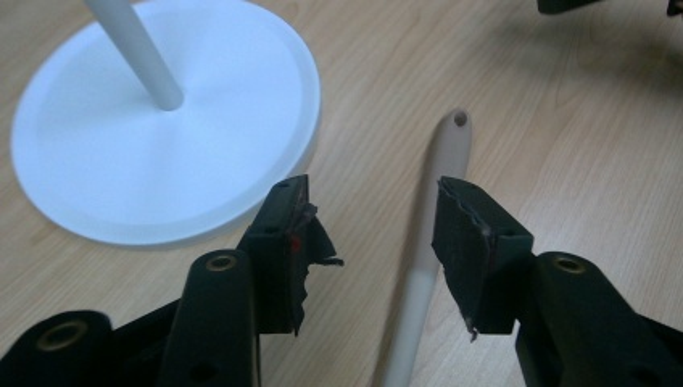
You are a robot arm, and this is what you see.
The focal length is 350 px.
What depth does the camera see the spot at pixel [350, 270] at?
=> Approx. 20.8 cm
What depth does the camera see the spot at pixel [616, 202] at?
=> Approx. 22.3 cm
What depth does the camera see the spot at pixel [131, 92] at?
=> Approx. 24.9 cm
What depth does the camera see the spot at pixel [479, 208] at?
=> Approx. 8.4 cm
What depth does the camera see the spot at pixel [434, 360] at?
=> Approx. 18.9 cm
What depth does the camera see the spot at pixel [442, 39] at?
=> Approx. 27.9 cm
